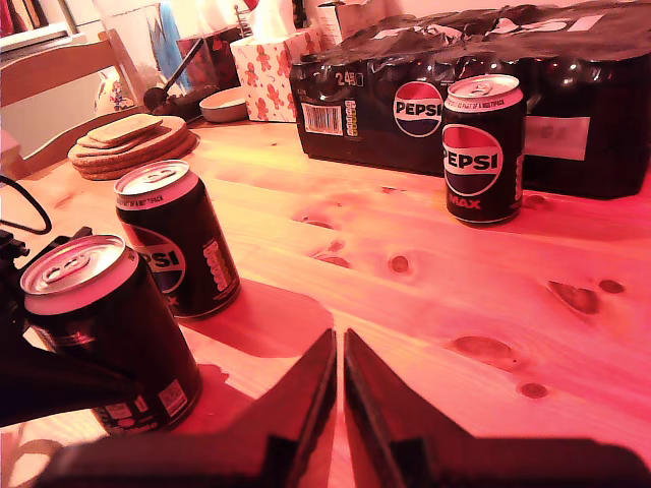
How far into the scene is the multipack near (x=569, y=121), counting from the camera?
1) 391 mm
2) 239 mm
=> 1
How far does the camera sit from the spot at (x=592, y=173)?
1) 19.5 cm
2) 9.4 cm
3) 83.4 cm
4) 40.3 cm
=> 4
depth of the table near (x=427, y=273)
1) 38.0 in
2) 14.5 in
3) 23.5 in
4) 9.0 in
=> 2
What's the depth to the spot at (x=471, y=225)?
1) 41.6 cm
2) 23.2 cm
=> 1
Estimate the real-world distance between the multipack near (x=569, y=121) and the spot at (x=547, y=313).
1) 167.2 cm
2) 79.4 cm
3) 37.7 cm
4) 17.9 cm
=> 4
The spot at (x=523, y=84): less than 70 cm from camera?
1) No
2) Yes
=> 2
